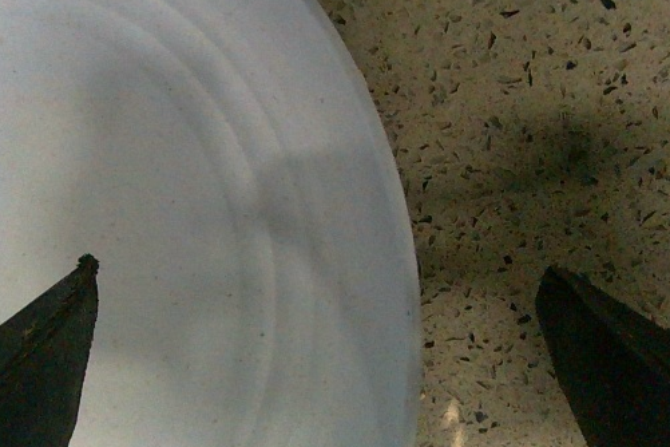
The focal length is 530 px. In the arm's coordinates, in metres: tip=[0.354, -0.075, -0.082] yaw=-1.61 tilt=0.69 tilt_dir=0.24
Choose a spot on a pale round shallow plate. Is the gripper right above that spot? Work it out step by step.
Pale round shallow plate: pixel (87, 66)
Where the gripper would land: (315, 279)
Error right in the picture ≈ -0.055 m
Error up in the picture ≈ 0.048 m
Picture right, in the arm's axes = (cos(yaw), sin(yaw)) = (cos(-1.61), sin(-1.61)) = (-0.039, -0.999)
Picture up, in the arm's axes = (-sin(yaw), cos(yaw)) = (0.999, -0.039)
Move = error right * picture right + error up * picture up = -0.055 * (-0.039, -0.999) + 0.048 * (0.999, -0.039) = (0.050, 0.053) m
Goal = tip + move = (0.354, -0.075) + (0.050, 0.053) = (0.404, -0.022) m
Distance to move = sqrt(0.050^2 + 0.053^2) = 0.073 m
Lined up (within 0.02 m)? 0.073 >= 0.02, so no
